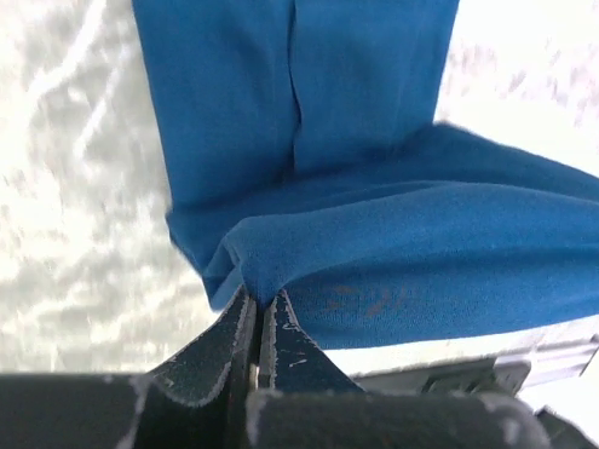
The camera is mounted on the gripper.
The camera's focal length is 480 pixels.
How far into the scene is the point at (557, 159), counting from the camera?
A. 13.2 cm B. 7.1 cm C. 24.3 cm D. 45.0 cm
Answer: D
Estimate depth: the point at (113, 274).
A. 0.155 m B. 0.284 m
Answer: B
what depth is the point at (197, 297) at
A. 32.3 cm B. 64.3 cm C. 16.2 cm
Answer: A
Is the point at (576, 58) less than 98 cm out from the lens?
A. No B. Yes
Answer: B
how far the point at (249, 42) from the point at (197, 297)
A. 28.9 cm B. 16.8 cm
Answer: B
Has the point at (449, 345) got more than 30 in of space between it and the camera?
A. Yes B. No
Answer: B
